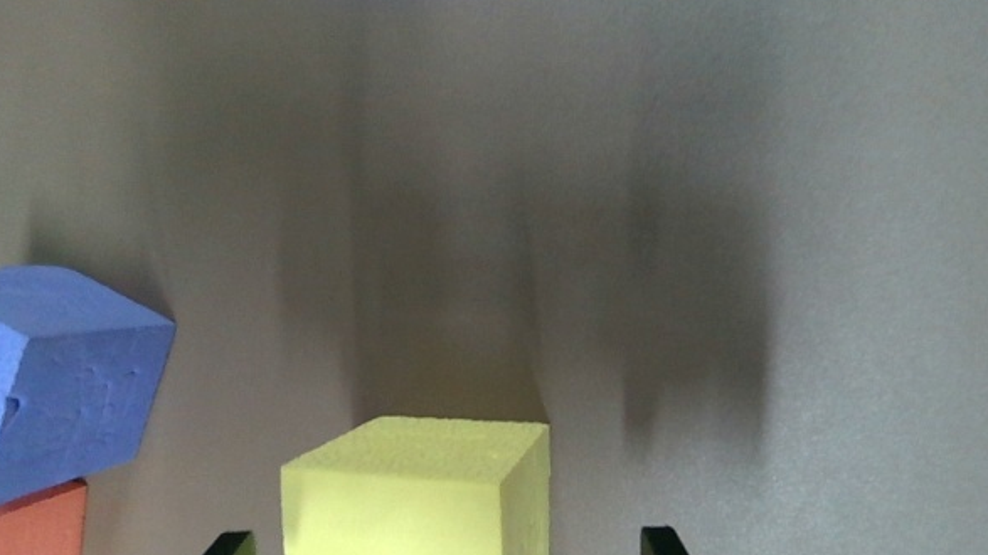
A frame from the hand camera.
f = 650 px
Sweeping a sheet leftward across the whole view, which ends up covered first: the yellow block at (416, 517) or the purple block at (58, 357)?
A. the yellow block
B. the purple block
A

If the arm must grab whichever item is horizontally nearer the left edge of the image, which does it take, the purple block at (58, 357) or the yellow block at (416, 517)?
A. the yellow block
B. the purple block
B

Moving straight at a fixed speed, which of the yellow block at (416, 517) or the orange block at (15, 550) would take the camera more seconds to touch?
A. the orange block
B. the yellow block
A

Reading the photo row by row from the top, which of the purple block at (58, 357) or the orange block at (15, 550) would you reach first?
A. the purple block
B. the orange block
A

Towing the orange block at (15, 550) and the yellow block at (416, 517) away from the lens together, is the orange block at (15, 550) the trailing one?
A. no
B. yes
A

